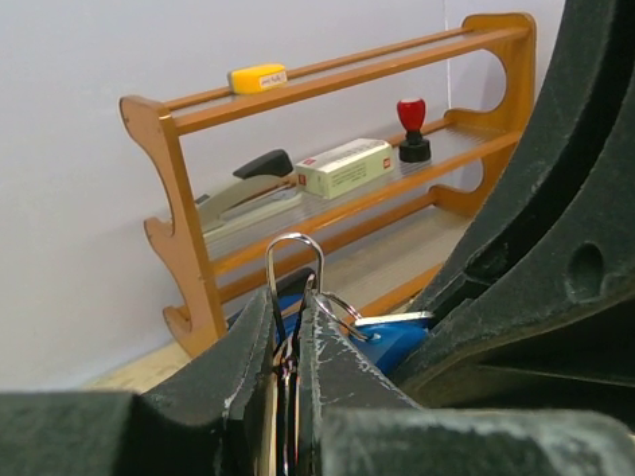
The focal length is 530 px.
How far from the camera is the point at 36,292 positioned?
0.579 metres

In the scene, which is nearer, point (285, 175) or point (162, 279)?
point (285, 175)

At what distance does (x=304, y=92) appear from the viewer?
0.466 m

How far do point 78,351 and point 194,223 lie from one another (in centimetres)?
29.5

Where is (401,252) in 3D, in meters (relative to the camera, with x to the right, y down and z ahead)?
(0.123, 0.020, 0.766)

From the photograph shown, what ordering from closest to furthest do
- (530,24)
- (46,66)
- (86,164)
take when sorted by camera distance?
1. (46,66)
2. (86,164)
3. (530,24)

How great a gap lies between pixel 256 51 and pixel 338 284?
1.050 feet

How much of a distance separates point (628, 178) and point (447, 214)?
80.7 cm

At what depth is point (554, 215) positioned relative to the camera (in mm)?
93

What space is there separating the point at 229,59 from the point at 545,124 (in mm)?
591

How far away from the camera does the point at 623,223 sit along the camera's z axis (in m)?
0.068

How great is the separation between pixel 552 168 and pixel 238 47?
0.603 m

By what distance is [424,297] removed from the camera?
0.124 metres

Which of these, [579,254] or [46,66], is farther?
[46,66]

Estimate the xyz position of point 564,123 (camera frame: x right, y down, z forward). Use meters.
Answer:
(0.041, -0.019, 0.085)

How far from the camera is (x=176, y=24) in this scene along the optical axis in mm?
581

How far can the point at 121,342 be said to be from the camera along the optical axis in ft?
2.129

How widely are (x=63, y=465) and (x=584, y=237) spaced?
0.239 ft

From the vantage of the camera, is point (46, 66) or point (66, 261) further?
point (66, 261)

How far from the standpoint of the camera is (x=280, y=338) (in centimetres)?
11.2

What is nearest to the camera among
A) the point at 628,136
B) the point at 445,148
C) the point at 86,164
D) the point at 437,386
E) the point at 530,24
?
the point at 628,136

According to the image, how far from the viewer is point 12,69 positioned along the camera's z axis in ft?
1.660

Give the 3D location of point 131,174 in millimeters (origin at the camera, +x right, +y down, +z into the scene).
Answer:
(-215, -74, 602)
